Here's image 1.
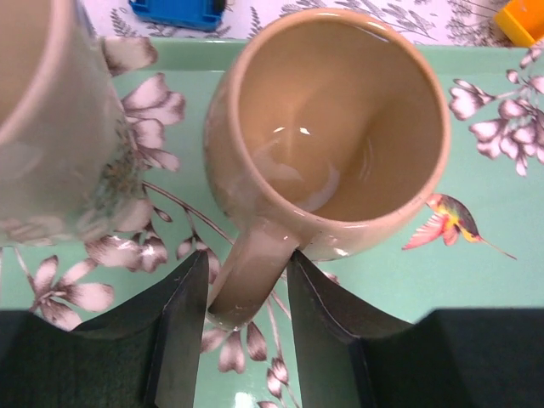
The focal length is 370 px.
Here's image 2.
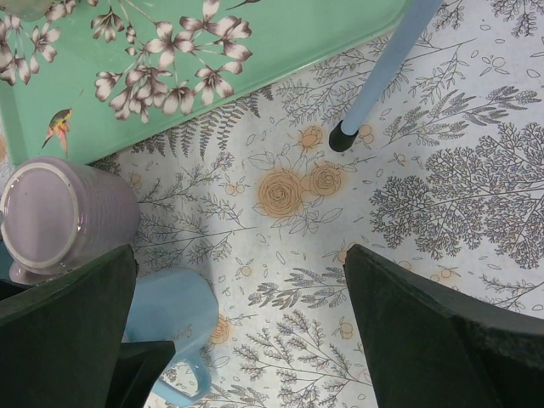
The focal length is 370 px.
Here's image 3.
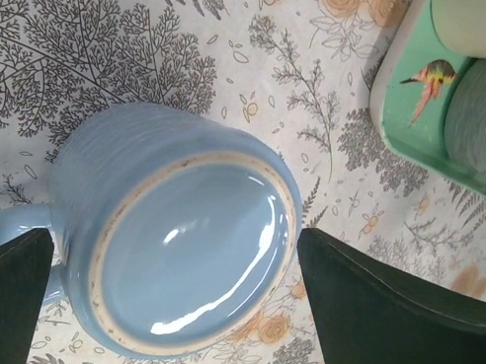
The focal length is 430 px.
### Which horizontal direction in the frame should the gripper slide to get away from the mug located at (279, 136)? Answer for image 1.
left

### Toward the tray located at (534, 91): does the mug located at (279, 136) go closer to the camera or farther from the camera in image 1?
farther

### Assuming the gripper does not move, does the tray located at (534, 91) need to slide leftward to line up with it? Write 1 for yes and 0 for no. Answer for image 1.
1

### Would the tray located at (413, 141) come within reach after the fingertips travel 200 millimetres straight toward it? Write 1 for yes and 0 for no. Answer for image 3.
0

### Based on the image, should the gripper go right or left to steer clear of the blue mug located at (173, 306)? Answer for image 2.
right

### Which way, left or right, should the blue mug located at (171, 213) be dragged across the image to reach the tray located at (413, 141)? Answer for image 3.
right

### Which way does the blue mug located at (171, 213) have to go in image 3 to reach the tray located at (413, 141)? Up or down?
up

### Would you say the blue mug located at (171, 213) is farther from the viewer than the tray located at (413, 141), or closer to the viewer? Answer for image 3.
closer

